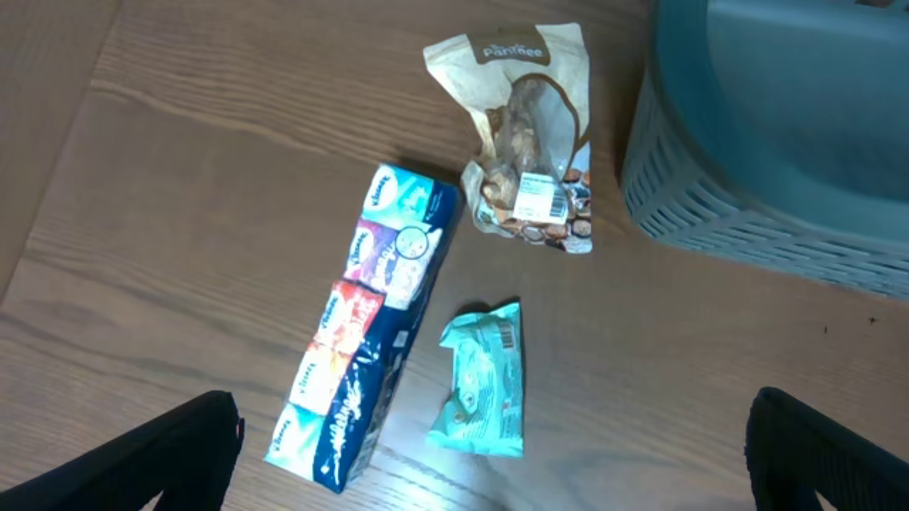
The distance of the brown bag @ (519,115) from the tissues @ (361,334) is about 9 inches.
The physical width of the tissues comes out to 3 inches.
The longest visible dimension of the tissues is 10 inches.
